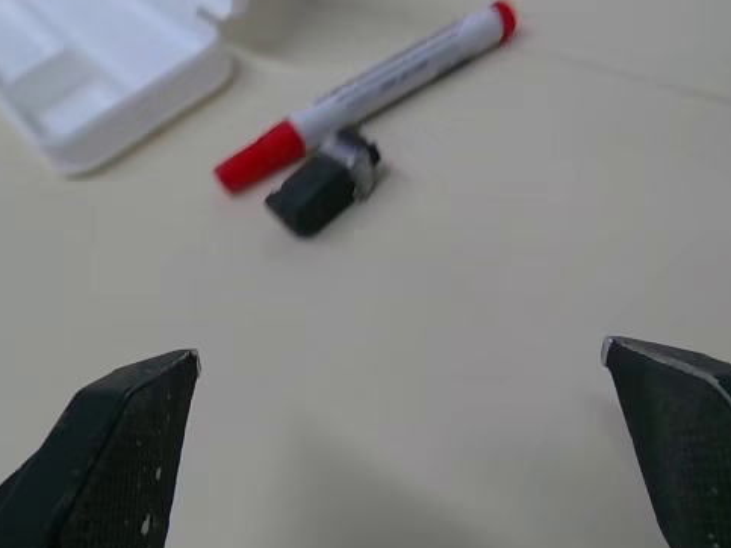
The longest side of the red marker is approximately 119 mm.
The real width of the red marker is roughly 12 mm.
Measured from the camera, the red marker is 204 mm away.
